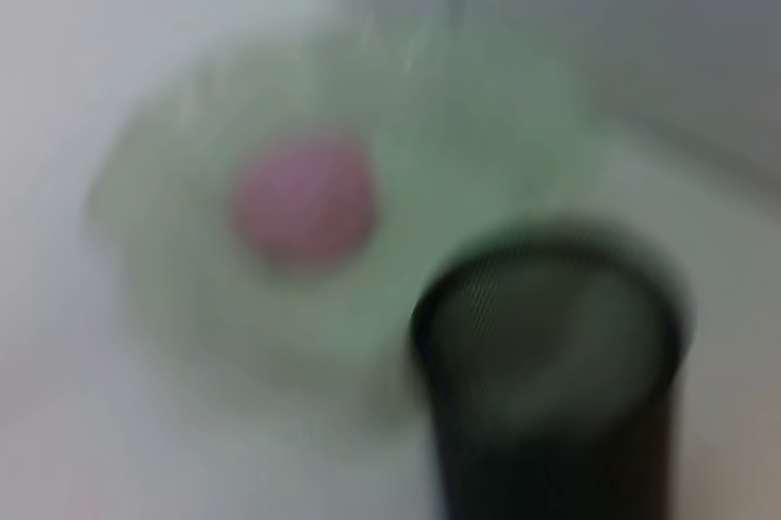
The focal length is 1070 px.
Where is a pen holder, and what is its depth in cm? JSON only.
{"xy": [556, 446], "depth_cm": 29.0}
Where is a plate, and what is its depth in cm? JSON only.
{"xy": [491, 108], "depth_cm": 51.7}
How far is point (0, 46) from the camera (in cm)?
63.5
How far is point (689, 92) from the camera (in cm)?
51.6
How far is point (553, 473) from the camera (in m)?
0.298
